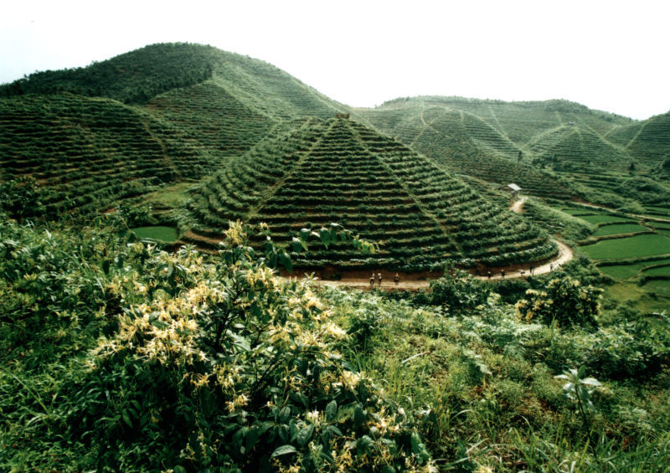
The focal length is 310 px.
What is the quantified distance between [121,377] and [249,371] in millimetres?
1073

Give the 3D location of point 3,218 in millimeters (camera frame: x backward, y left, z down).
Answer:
(-5949, 6373, -338)

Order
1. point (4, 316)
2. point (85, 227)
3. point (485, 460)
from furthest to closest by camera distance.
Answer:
point (85, 227)
point (4, 316)
point (485, 460)

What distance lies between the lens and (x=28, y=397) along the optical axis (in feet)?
8.15

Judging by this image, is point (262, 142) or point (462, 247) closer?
point (462, 247)

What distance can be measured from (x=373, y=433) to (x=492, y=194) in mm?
46512

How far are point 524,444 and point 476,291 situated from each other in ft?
52.2

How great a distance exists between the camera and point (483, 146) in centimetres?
6219

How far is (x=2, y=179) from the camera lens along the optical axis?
81.3 ft

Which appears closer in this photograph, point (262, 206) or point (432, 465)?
point (432, 465)

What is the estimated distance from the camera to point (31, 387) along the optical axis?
8.42 ft

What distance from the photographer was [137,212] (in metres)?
3.52

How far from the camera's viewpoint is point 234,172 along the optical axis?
30125mm

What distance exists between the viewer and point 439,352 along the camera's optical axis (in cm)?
427

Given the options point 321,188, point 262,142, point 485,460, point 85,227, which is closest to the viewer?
point 485,460

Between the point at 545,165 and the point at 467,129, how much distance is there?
1780cm

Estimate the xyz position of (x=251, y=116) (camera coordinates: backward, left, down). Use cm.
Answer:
(-5397, 1454, -2090)

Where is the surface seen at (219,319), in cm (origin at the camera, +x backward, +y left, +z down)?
(-239, 90, 64)

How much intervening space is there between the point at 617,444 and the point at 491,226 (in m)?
25.0

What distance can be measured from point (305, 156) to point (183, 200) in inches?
476

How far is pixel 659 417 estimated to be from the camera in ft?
10.9

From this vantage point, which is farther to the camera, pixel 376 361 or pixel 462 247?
pixel 462 247

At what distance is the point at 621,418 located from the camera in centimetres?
326
